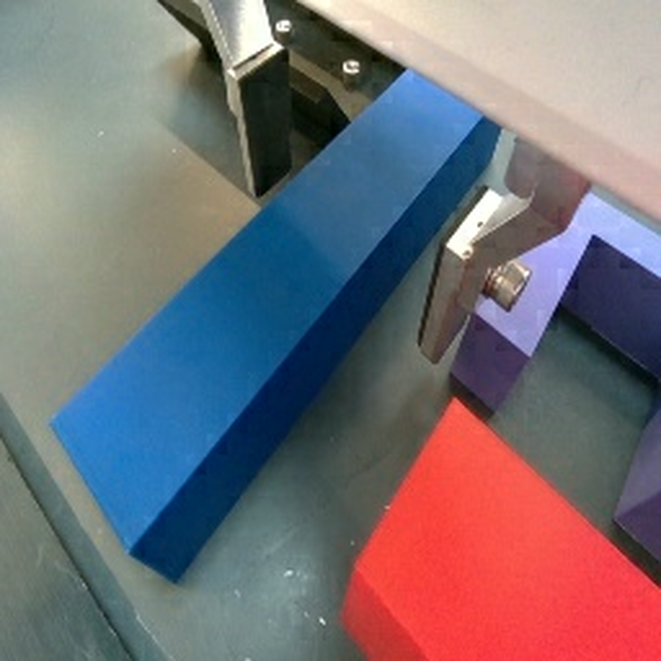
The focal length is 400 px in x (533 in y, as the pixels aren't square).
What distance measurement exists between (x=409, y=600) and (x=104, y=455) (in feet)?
0.264

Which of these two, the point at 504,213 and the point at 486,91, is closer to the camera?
the point at 486,91

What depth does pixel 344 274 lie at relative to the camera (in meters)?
0.127

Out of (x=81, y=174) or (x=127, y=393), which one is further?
(x=81, y=174)

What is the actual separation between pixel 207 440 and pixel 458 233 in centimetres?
8.1

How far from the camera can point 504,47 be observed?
0.191 feet

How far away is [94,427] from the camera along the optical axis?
0.105m

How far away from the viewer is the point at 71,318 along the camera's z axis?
6.44 inches

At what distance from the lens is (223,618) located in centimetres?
11.9

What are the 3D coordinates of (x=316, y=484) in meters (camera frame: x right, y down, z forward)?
(-0.002, 0.039, 0.136)

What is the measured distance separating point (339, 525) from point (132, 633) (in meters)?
0.066

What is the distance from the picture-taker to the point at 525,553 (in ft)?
0.208

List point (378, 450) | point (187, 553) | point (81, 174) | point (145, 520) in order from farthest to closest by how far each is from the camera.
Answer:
point (81, 174), point (378, 450), point (187, 553), point (145, 520)

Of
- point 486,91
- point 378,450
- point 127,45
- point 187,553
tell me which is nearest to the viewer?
point 486,91

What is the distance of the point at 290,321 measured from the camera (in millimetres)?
119

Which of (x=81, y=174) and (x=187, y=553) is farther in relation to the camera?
(x=81, y=174)

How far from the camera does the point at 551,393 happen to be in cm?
15.0

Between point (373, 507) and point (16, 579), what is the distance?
10.2 cm

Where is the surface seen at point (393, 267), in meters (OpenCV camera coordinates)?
(0.027, -0.018, 0.155)

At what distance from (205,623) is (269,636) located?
0.019 meters

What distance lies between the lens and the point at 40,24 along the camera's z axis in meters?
0.260

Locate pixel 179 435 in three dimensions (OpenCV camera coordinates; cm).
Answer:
(-3.7, 2.0, 10.4)

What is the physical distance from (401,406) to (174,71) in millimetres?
201
